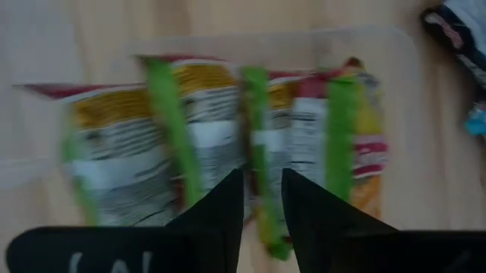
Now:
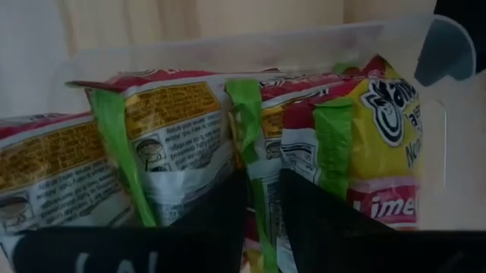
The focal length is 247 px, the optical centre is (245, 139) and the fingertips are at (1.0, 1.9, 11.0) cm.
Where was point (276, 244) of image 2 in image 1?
[277, 199]
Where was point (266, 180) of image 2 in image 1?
[268, 147]
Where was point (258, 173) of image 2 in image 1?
[262, 139]
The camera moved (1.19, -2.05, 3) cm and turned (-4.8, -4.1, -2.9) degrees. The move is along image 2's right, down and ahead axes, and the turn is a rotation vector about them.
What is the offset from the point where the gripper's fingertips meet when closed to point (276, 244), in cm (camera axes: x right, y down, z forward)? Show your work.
Match in image 1: (277, 199)
Lens distortion: small
Without the rotation = (277, 199) rotated by (4.8, 4.1, 2.9) degrees = (292, 180)
Disparity in y = 180 − 244 = -64 px
Pixels from centre = 180 − 139 = 41 px
Depth = (focal length × move down − pixels from centre × move ahead) ÷ disparity = (247 × (-2.05) − 41 × 3) ÷ (-64) = (-506.35 − 123) ÷ (-64) = -629.35 ÷ (-64) = 9.8 cm
Right of the camera = (x − centre x) × depth ÷ focal length = (276 − 245) × 9.8 ÷ 247 = 1.2 cm
Down from the camera = (y − centre y) × depth ÷ focal length = (244 − 139) × 9.8 ÷ 247 = 4.2 cm
Offset = (right, down, depth) − fingertips = (1.2, 4.2, 9.8) − (1.0, 1.9, 11.0) = (0.2, 2.3, -1.2) cm
Between the fingers? maybe
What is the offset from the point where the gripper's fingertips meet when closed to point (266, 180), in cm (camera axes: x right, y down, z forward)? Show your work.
Match in image 1: (268, 147)
Lens distortion: small
Without the rotation = (268, 147) rotated by (4.8, 4.1, 2.9) degrees = (286, 128)
Disparity in y = 128 − 180 = -52 px
Pixels from centre = 128 − 139 = -11 px
Depth = (focal length × move down − pixels from centre × move ahead) ÷ disparity = (247 × (-2.05) − (-11) × 3) ÷ (-52) = (-506.35 − (-33)) ÷ (-52) = -473.35 ÷ (-52) = 9.1 cm
Right of the camera = (x − centre x) × depth ÷ focal length = (266 − 245) × 9.1 ÷ 247 = 0.8 cm
Down from the camera = (y − centre y) × depth ÷ focal length = (180 − 139) × 9.1 ÷ 247 = 1.5 cm
Offset = (right, down, depth) − fingertips = (0.8, 1.5, 9.1) − (1.0, 1.9, 11.0) = (-0.2, -0.4, -1.9) cm
Between the fingers? yes
